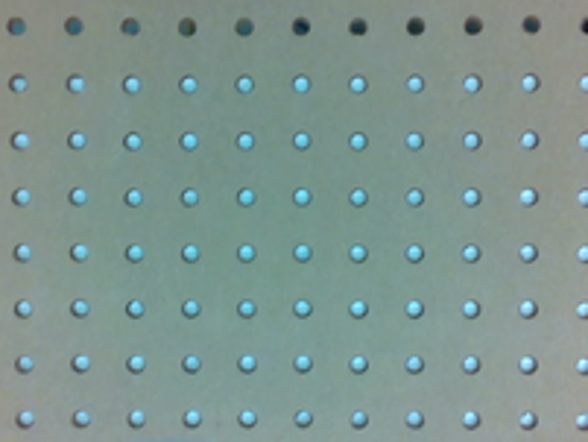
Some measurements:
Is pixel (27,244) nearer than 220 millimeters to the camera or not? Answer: no
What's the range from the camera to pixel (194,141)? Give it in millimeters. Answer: ~397 millimeters
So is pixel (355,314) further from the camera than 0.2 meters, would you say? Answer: yes
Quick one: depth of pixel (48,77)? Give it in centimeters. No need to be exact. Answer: ~39 centimeters
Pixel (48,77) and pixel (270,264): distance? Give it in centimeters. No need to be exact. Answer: ~13 centimeters
